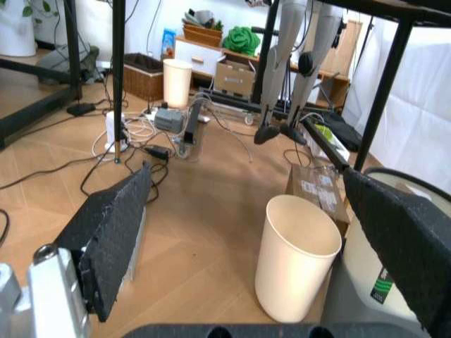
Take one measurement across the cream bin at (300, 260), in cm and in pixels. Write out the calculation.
Physical span: about 20.4 cm
Edge pixels: (259, 254), (330, 265)
Span in the image = sqrt((330 - 259)^2 + (265 - 254)^2) = 72 px
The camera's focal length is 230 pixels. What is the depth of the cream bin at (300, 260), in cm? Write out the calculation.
Distance from the camera = focal length * physical span / span in the image = 230 * 20.4 / 72 = 65.2 cm
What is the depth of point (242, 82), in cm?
212.1
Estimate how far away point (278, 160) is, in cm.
162.5
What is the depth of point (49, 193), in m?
0.948
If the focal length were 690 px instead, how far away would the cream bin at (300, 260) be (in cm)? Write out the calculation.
Distance from the camera = focal length * physical span / span in the image = 690 * 20.4 / 72 = 195.5 cm
